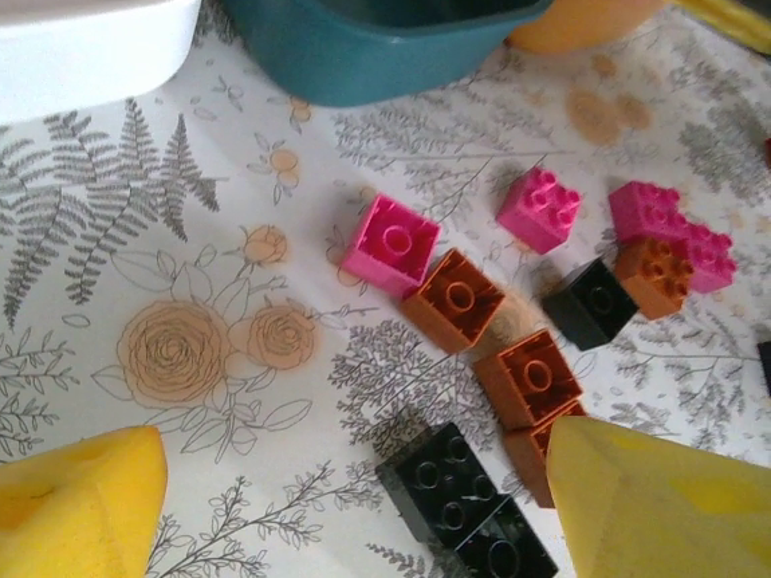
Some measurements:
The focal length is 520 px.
Question: In the frame, is the pink block located at <393, 244> right or left of the jaws?
Answer: right

Question: Hey, the place where the pink block located at <393, 244> is: how would the black double block located at <449, 483> have to move to get there, in the camera's left/right, up/down and forward/back? Roughly is fine.
Answer: left 2 cm, up 9 cm, forward 4 cm

